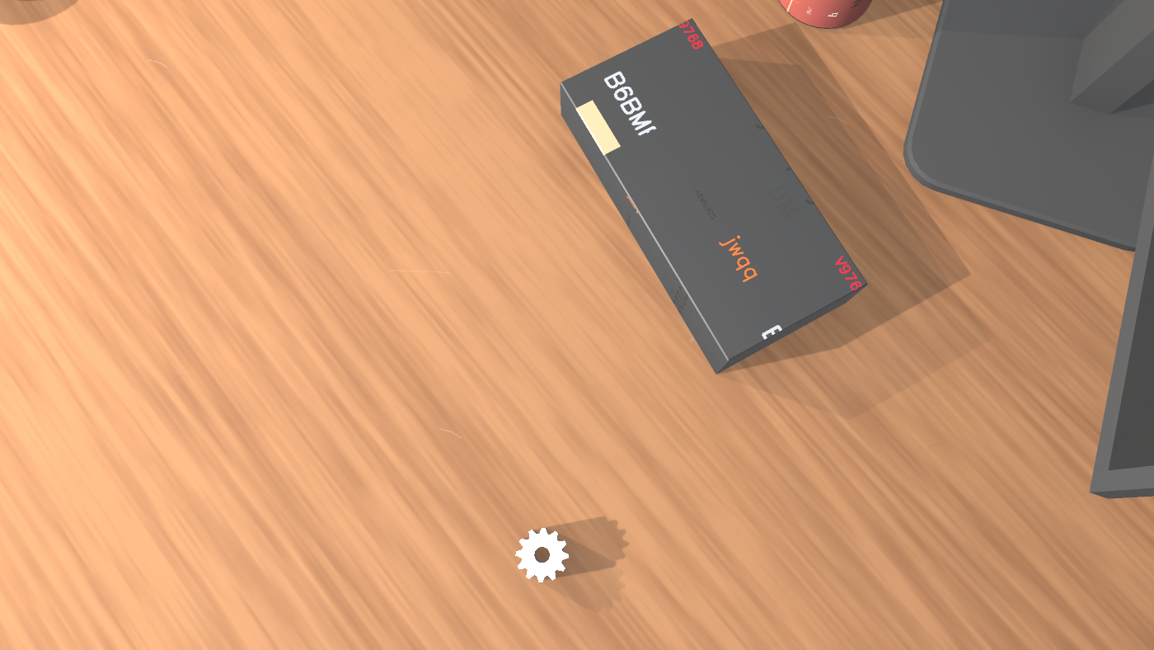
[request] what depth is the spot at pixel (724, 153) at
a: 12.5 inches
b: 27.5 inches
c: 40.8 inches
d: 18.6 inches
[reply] d: 18.6 inches
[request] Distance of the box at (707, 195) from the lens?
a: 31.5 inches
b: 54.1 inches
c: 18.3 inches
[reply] c: 18.3 inches
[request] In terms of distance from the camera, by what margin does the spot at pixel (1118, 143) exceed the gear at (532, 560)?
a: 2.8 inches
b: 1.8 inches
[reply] a: 2.8 inches
